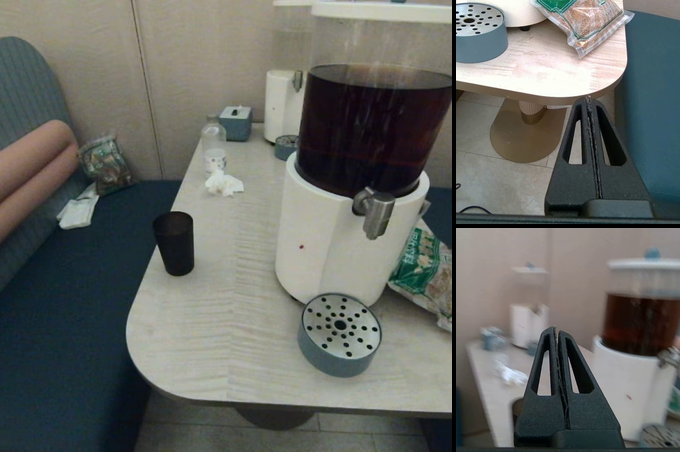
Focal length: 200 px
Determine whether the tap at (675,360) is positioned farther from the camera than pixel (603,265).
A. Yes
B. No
B
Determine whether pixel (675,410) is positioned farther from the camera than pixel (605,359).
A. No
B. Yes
B
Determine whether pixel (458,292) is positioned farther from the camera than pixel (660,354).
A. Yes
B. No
A
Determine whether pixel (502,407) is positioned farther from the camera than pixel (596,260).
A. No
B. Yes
A
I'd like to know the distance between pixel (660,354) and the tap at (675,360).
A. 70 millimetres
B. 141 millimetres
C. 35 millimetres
C
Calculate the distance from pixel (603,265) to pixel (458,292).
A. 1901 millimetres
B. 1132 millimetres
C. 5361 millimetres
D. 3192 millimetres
B
